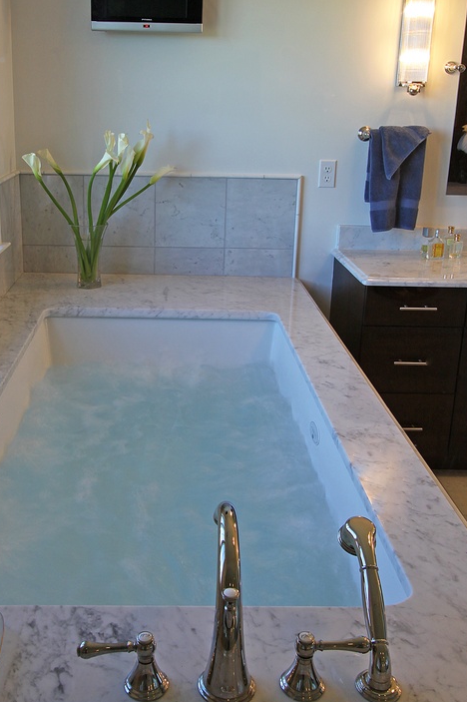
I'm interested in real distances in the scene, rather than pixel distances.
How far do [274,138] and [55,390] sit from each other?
154 centimetres

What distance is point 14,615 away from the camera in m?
1.24

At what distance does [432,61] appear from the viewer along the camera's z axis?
3167 mm

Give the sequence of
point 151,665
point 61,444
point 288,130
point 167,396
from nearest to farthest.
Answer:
point 151,665 < point 61,444 < point 167,396 < point 288,130

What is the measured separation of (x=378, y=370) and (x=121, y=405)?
42.2 inches

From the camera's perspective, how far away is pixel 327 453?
2002mm

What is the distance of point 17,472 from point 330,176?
79.7 inches

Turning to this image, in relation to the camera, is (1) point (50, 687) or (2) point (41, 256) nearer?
(1) point (50, 687)

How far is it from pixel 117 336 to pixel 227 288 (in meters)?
0.59

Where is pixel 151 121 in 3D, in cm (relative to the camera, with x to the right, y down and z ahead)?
(-38, -106, 319)

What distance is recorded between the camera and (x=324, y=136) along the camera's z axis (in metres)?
3.26

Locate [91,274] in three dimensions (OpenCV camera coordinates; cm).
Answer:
(-65, -35, 317)

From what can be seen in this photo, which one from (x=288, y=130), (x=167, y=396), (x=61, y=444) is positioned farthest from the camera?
(x=288, y=130)

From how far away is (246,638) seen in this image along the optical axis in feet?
4.01

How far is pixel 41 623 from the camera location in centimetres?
122

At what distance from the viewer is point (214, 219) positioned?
3.35 metres

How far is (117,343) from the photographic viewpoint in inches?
119

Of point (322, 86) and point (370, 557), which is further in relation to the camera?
point (322, 86)

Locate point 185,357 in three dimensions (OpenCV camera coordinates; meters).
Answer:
(-0.21, 0.03, 3.03)

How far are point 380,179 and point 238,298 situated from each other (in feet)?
2.72

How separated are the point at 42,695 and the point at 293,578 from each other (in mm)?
768

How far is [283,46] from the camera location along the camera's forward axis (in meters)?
3.12

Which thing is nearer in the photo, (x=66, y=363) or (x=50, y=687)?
(x=50, y=687)
